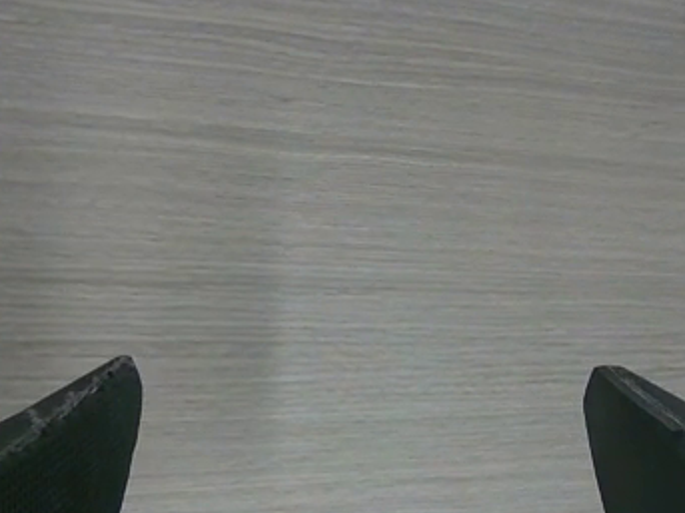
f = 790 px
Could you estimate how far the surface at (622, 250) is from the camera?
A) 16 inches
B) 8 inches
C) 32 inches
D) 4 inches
A
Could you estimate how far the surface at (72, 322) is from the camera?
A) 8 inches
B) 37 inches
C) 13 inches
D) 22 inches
C
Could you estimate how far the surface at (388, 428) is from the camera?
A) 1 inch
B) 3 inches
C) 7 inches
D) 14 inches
D
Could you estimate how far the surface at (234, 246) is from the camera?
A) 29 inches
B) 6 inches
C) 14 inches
C
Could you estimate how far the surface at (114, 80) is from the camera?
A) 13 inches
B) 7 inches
A
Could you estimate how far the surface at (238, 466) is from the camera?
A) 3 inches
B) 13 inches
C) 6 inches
B
